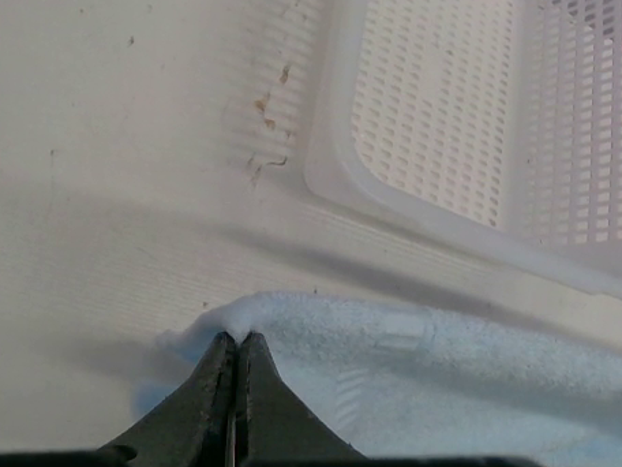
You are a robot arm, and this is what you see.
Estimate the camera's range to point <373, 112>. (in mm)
407
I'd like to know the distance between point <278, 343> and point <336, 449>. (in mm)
115
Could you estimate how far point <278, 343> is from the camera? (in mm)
187
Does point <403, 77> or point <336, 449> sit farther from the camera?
point <403, 77>
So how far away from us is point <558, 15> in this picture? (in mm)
488
